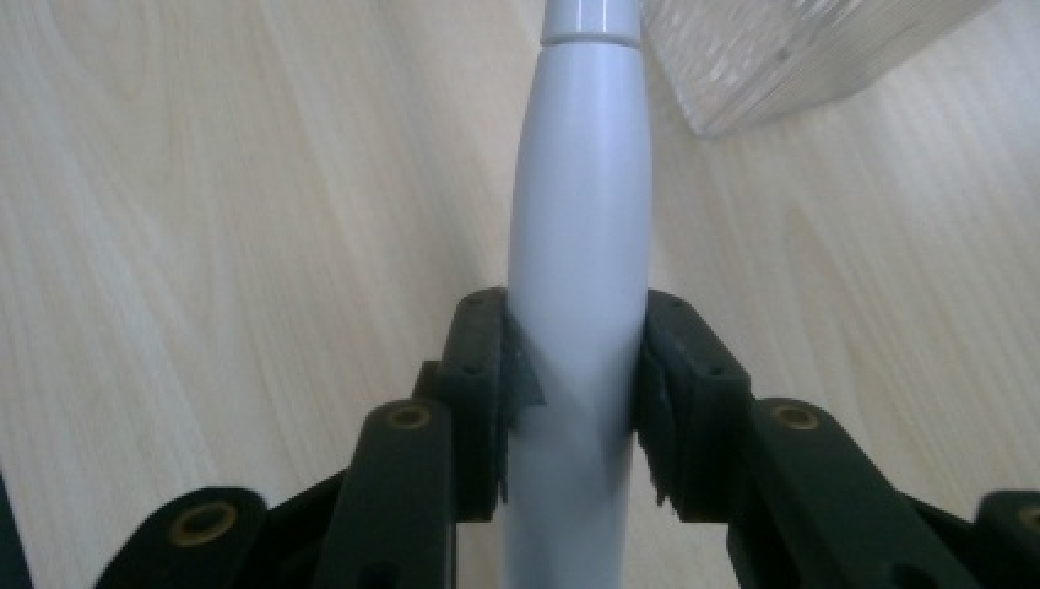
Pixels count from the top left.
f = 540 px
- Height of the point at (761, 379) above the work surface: 0.0 inches
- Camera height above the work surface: 6.7 inches
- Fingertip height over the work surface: 2.3 inches
